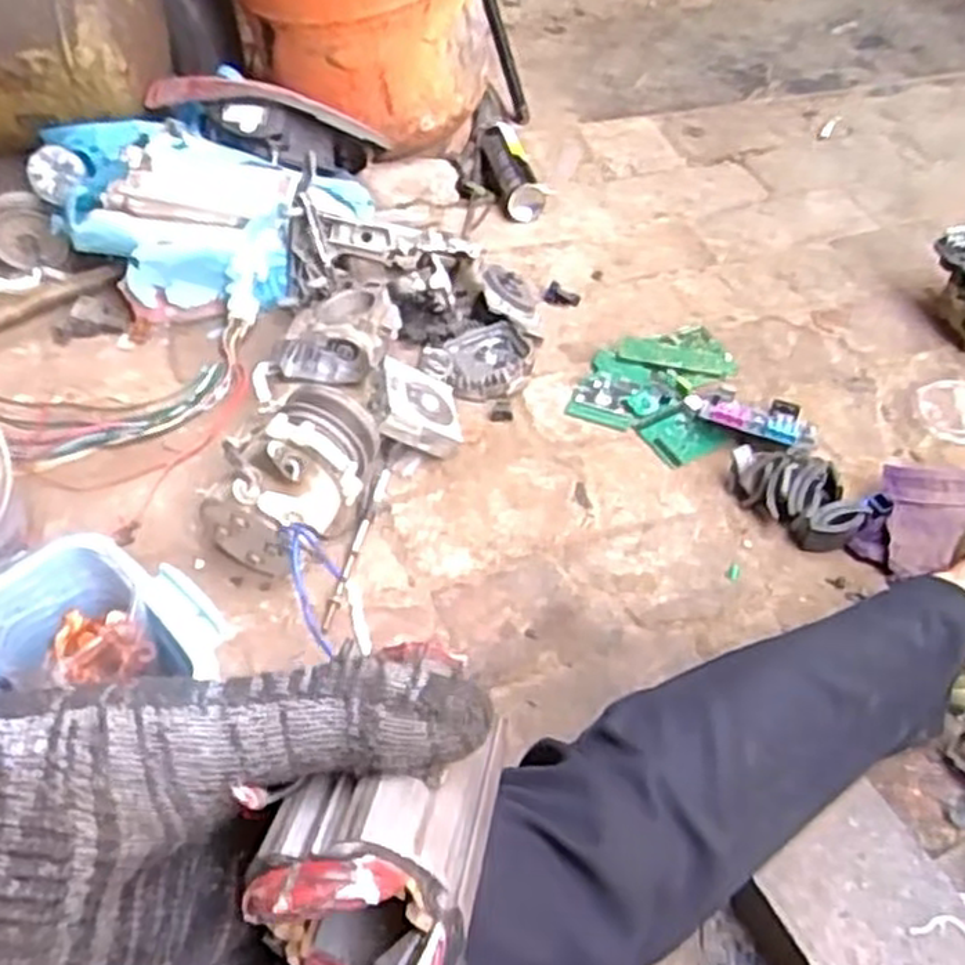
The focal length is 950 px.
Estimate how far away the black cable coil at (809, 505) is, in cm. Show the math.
Opposite edges: (732, 450), (857, 535)
Physical size ≈ 14.1 cm
Apparent size = √((857 - 732)² + (535 - 450)²) = 151 px
Distance from the camera = focal length × physical size / apparent size = 950 × 14.1 / 151 = 88.7 cm
